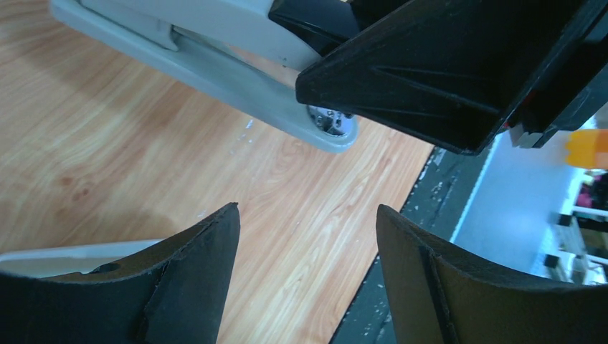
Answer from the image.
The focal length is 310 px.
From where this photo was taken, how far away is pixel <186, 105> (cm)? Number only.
22
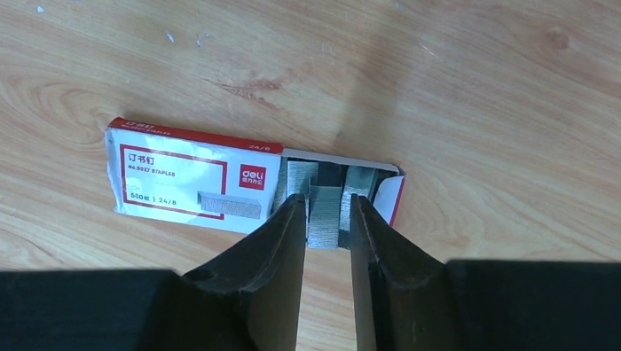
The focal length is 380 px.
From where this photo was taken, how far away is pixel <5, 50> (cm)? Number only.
15
